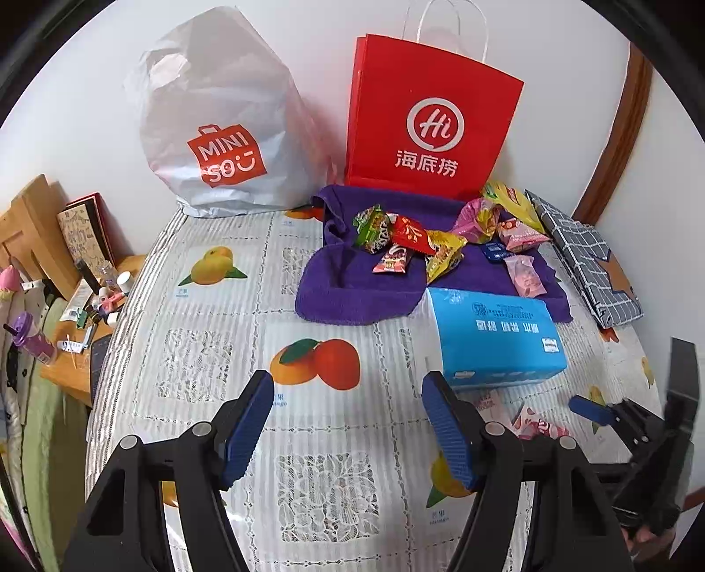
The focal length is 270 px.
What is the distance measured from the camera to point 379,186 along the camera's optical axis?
1.257 ft

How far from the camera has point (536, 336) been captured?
0.215 metres

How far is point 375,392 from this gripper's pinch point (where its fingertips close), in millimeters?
115

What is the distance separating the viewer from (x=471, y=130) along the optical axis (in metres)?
0.298

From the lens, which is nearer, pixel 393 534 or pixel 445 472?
pixel 393 534

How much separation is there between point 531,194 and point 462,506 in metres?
0.632

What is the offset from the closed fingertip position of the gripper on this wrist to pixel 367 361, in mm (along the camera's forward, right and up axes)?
(121, 18, -18)

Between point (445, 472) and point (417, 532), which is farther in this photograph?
point (445, 472)

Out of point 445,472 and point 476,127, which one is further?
point 476,127

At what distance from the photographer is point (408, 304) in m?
0.265

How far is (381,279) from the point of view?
0.311 m

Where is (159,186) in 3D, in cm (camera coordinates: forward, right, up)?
(43.2, -40.2, 25.4)

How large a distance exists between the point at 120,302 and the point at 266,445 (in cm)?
50.1

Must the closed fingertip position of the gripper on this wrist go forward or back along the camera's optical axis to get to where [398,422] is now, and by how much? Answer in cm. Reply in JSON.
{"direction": "forward", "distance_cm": 8.8}

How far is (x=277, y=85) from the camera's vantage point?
22.4cm

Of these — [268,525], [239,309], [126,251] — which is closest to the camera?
[268,525]

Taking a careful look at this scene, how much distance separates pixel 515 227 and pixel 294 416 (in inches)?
15.08

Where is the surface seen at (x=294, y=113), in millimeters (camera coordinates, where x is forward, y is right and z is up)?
(268, -66, 237)

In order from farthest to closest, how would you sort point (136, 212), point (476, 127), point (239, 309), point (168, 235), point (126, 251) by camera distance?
point (126, 251) → point (136, 212) → point (168, 235) → point (476, 127) → point (239, 309)

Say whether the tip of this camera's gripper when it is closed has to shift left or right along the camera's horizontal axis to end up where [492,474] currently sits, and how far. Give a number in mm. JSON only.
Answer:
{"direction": "right", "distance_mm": 39}

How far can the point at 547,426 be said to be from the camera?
19.4 centimetres

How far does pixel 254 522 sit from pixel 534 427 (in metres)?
0.263

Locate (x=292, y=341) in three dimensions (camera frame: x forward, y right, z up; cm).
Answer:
(25.5, -5.3, -3.4)

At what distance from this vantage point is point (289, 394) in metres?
0.224

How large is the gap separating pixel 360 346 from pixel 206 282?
0.630ft

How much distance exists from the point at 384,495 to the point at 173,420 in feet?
0.630

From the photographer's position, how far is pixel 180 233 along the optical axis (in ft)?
1.097
